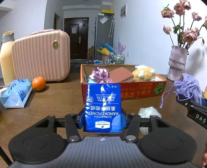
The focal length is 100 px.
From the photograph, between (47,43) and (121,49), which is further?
(121,49)

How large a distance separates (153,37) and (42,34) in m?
1.23

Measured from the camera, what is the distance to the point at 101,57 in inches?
108.91

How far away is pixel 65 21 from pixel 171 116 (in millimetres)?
4994

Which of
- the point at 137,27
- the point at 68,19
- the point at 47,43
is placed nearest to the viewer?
the point at 47,43

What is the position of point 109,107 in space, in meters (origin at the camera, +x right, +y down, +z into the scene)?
(0.009, 0.028, 0.129)

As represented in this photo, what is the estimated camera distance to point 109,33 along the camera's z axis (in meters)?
2.68

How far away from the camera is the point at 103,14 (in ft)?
7.74

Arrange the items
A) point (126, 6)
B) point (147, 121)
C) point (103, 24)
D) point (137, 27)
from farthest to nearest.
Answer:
point (103, 24)
point (126, 6)
point (137, 27)
point (147, 121)

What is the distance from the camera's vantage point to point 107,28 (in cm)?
259.0

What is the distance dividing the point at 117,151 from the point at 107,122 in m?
0.07

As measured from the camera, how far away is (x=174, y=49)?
0.48 metres

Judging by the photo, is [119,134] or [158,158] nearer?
[158,158]

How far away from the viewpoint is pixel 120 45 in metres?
2.21

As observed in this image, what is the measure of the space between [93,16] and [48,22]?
2478 mm

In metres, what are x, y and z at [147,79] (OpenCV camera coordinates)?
(0.158, -0.026, 0.322)

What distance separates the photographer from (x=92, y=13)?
3.59 m

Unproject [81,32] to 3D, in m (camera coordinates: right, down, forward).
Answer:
(-1.024, -2.536, 4.000)

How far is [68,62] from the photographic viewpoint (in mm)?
442

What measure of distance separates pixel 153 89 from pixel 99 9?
4729mm

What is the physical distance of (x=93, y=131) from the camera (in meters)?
0.11

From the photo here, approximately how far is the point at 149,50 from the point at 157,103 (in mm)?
1100
